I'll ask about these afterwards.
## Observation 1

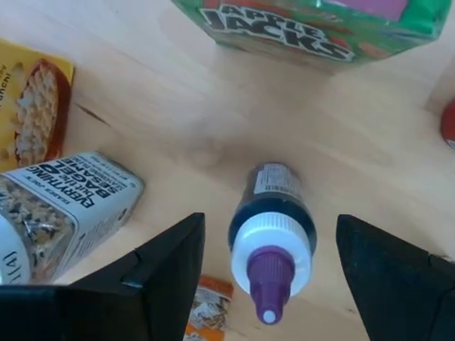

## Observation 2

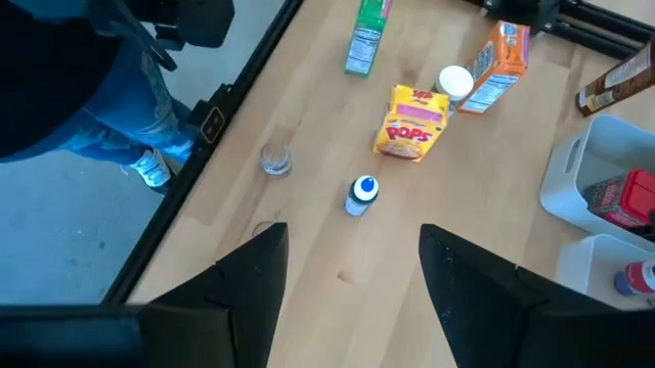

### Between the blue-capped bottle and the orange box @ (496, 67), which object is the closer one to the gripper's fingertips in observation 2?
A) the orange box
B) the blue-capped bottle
B) the blue-capped bottle

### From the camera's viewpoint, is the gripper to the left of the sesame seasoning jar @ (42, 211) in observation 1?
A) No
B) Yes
A) No

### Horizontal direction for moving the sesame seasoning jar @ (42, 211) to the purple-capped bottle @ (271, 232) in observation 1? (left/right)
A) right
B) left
A) right

